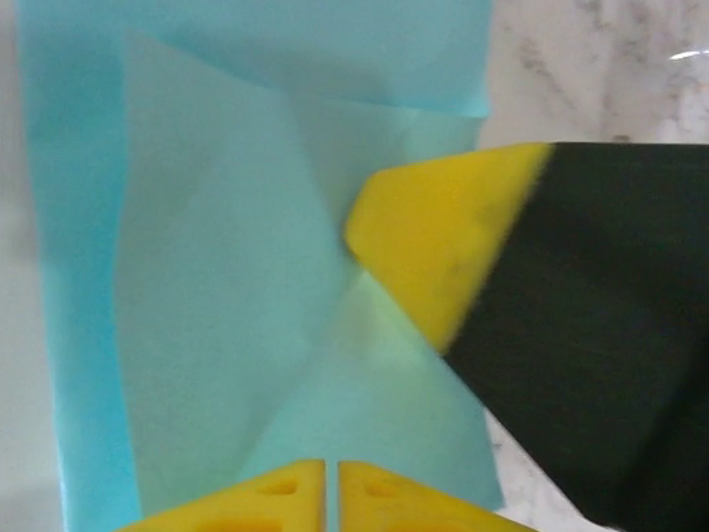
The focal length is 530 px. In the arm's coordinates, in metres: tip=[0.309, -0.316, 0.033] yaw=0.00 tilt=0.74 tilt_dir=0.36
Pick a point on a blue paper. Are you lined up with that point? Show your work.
Blue paper: pixel (407, 53)
Going straight down, the gripper lands at: (269, 444)
Offset right in the picture ~ 0.035 m
Offset up in the picture ~ 0.078 m
Picture right, in the arm's axes = (cos(yaw), sin(yaw)) = (cos(0.00), sin(0.00)) = (1.000, 0.000)
Picture up, in the arm's axes = (-sin(yaw), cos(yaw)) = (0.000, 1.000)
Move = offset right * picture right + offset up * picture up = 0.035 * (1.000, 0.000) + 0.078 * (0.000, 1.000) = (0.035, 0.078) m
New position = tip + move = (0.309, -0.316) + (0.035, 0.078) = (0.344, -0.238) m
Length of the move = sqrt(0.035**2 + 0.078**2) = 0.085 m
Lined up (within 0.02 m)? 0.085 >= 0.02, so no
